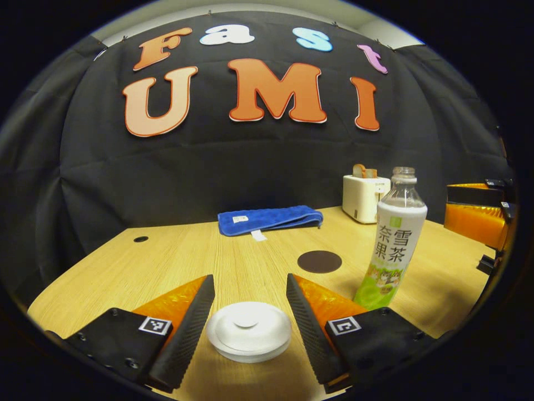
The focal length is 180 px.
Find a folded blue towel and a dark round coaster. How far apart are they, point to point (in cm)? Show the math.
Folded blue towel: at (270, 219), depth ≈ 58.7 cm
Dark round coaster: at (319, 261), depth ≈ 33.9 cm
Difference across the image ≈ 11.3 cm
Depth difference = 58.7 − 33.9 = 24.8 cm
Distance = √(difference across the image² + depth difference²) = √(11.3² + 24.8²) = 27.3 cm
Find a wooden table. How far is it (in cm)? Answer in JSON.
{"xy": [171, 262], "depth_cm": 39.2}
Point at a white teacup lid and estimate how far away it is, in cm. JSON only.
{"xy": [248, 331], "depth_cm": 12.4}
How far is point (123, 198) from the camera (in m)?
0.578
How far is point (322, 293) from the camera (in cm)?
10.1
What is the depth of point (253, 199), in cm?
65.6
